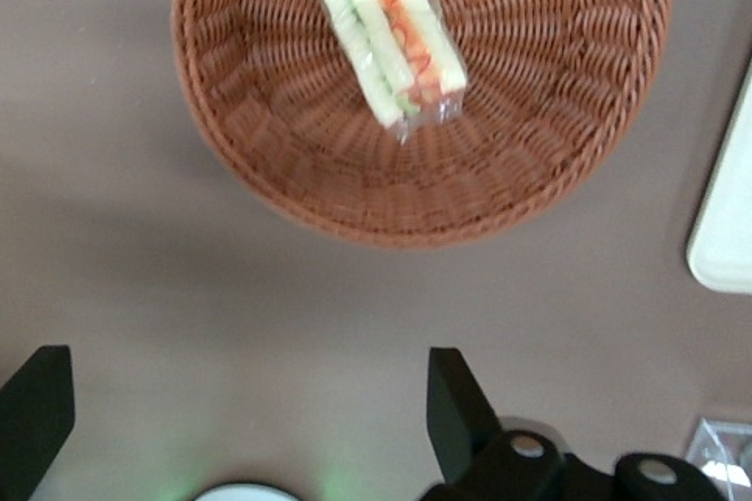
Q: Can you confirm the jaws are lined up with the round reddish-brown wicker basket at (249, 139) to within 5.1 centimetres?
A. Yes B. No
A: A.
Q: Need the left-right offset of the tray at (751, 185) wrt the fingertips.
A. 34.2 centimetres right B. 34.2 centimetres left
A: A.
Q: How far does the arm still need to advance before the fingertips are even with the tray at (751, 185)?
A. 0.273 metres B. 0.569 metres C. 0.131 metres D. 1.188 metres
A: A.
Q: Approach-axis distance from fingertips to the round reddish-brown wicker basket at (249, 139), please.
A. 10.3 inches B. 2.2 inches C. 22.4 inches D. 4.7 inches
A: A.
